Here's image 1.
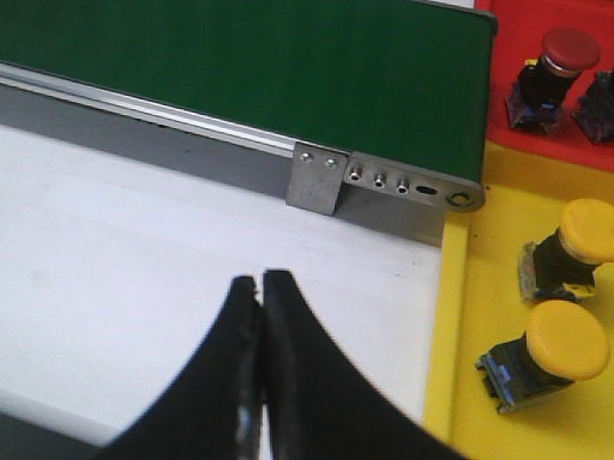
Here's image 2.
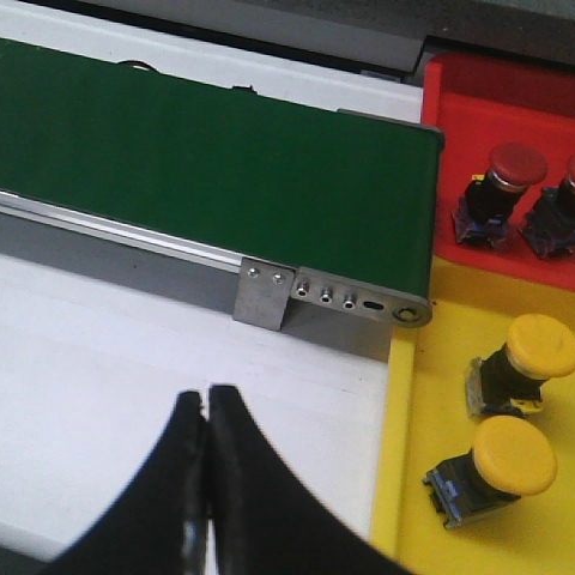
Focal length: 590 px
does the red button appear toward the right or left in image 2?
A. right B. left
A

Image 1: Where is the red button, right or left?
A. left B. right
B

